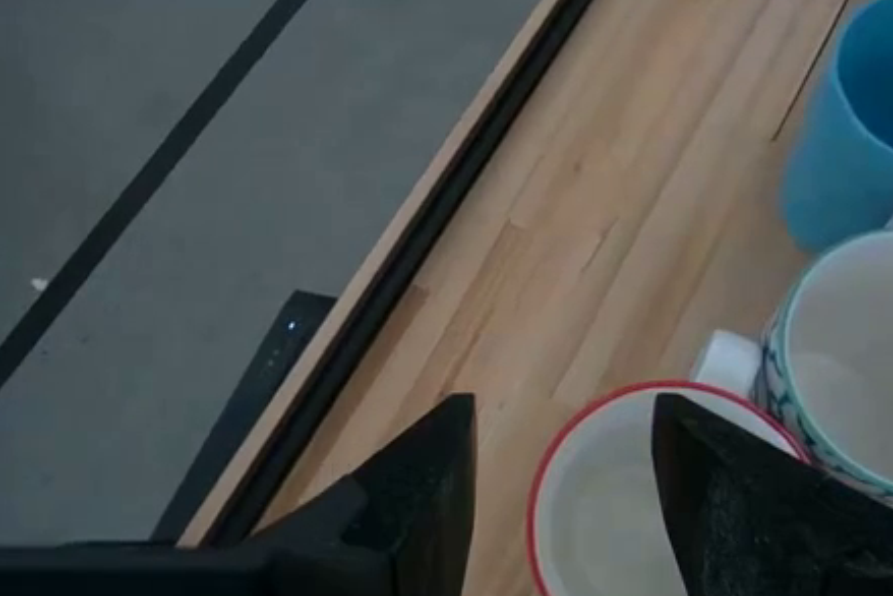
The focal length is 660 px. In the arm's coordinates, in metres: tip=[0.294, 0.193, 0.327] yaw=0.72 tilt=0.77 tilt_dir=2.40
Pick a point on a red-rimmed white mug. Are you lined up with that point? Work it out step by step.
Red-rimmed white mug: at (607, 576)
Going straight down, the gripper lands at: (583, 505)
Offset right in the picture ~ 0.006 m
Offset up in the picture ~ -0.019 m
Picture right, in the arm's axes = (cos(yaw), sin(yaw)) = (cos(0.72), sin(0.72)) = (0.752, 0.659)
Picture up, in the arm's axes = (-sin(yaw), cos(yaw)) = (-0.659, 0.752)
Move = offset right * picture right + offset up * picture up = 0.006 * (0.752, 0.659) + (-0.019) * (-0.659, 0.752) = (0.017, -0.010) m
New position = tip + move = (0.294, 0.193) + (0.017, -0.010) = (0.311, 0.183) m
Length of the move = sqrt(0.017**2 + (-0.010)**2) = 0.01972 m
Lined up (within 0.02 m)? 0.01972 < 0.02, so yes
